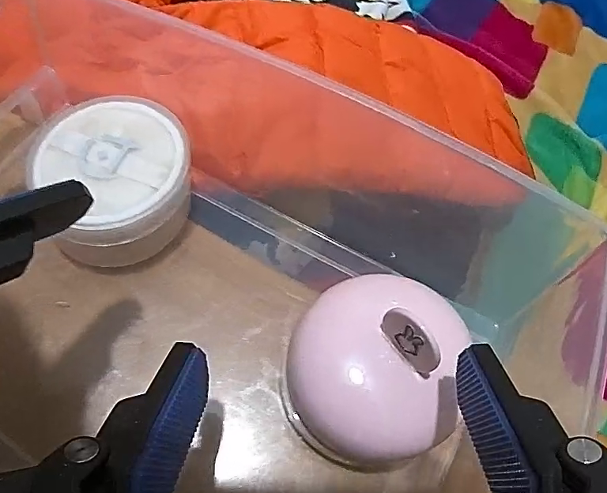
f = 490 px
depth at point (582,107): 431 mm.
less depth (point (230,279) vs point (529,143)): Point (230,279).
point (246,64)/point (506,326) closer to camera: Point (246,64).
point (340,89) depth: 148 mm.
